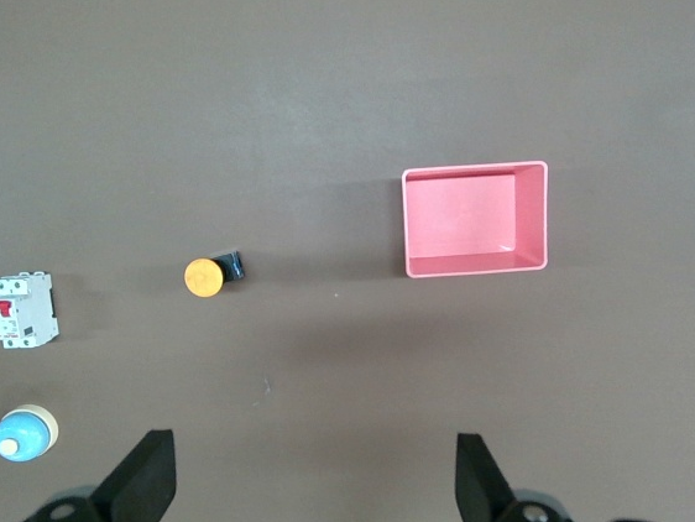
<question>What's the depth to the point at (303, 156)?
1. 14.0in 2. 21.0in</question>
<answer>2</answer>
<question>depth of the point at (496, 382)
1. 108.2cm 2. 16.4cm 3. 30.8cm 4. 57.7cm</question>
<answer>4</answer>
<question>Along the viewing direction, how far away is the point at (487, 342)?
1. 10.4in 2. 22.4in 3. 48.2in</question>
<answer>2</answer>
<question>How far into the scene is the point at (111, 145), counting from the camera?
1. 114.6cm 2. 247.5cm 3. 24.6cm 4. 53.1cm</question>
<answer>4</answer>
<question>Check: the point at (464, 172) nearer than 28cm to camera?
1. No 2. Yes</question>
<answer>1</answer>
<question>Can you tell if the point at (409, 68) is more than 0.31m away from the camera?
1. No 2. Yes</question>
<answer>2</answer>
